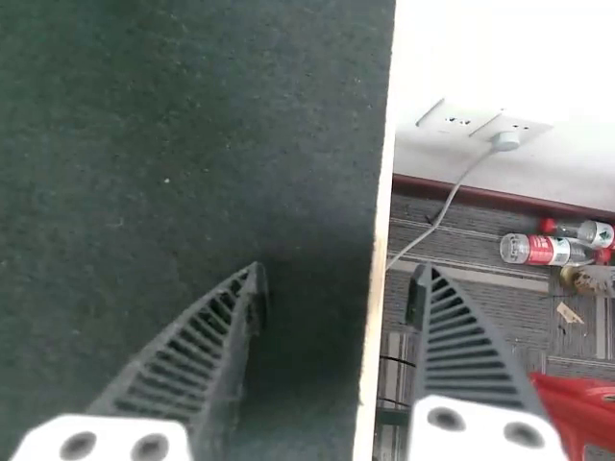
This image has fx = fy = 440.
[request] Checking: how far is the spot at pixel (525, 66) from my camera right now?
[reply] 71.0 cm
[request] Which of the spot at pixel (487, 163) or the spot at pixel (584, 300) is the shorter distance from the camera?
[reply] the spot at pixel (487, 163)
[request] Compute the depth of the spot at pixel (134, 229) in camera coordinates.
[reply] 14.5 cm
